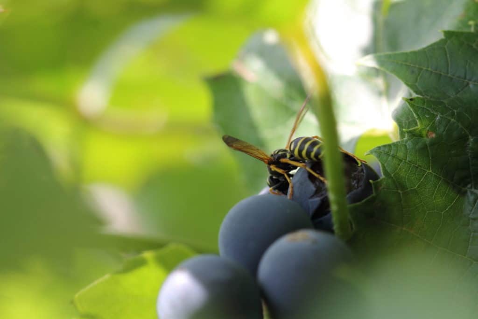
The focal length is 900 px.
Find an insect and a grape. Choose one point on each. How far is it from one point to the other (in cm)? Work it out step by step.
Insect: pixel (286, 156), depth ≈ 14.7 cm
Grape: pixel (258, 227), depth ≈ 12.6 cm
Gap in the image plane ≈ 1.1 cm
Depth gap = 14.7 − 12.6 = 2.1 cm
Total distance = √(gap in the image plane² + depth gap²) = √(1.1² + 2.1²) = 2.4 cm
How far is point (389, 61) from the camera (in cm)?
15.0
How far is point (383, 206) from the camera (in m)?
0.132
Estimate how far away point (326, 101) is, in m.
0.109
